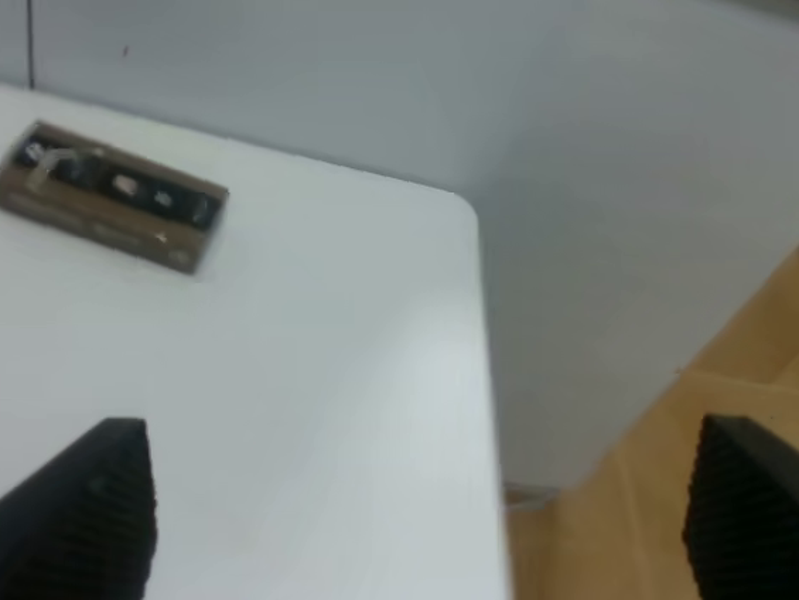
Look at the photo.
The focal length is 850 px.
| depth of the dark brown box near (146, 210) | 632mm |
